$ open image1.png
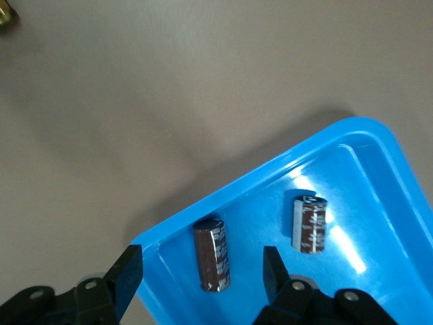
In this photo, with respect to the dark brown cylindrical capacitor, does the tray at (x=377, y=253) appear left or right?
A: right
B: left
A: right
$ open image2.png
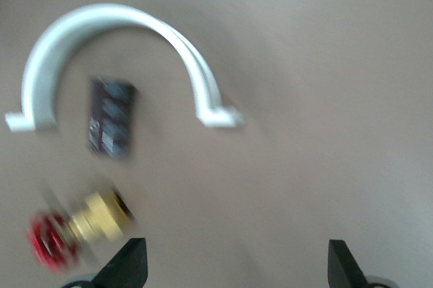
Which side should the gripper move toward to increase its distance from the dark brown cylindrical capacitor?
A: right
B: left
A: right
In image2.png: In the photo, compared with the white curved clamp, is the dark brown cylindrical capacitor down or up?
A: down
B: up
A: down
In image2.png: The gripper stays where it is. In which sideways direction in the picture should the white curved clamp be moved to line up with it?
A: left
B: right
B: right
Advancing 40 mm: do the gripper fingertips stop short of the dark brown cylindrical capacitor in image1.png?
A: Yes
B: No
A: Yes
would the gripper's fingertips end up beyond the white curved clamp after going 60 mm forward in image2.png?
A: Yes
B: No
B: No
